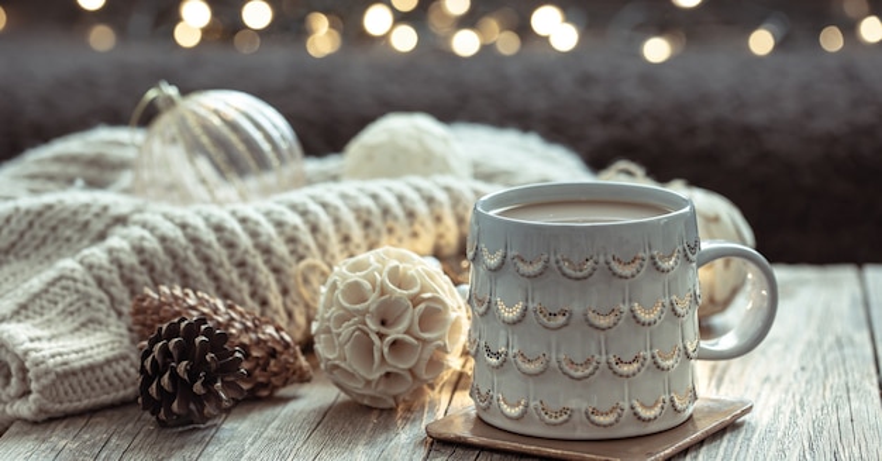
width of the white ceramic mug in scene: 4 in
longest side of the pine cone at [241, 330]: 4 in
the white textured ball ornament at [388, 326] - width: 3 in
distance the white ceramic mug at [596, 309] to the white textured ball ornament at [388, 326]: 5 in
